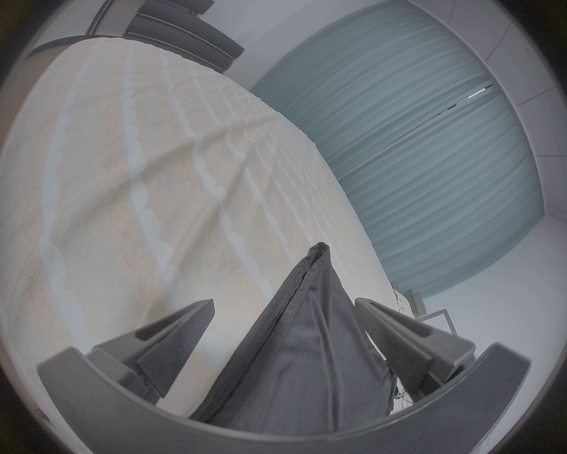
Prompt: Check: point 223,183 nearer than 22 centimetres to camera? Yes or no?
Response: Yes.

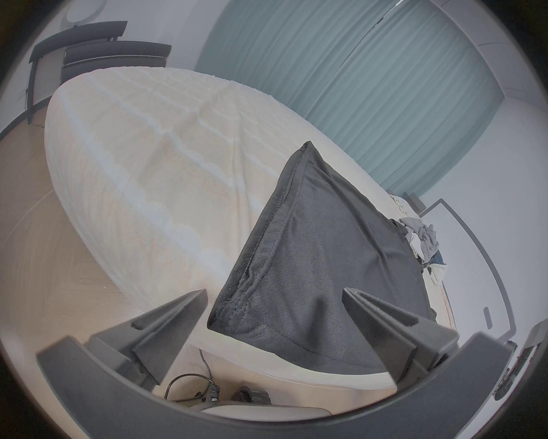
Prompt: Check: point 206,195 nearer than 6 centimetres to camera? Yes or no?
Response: No.

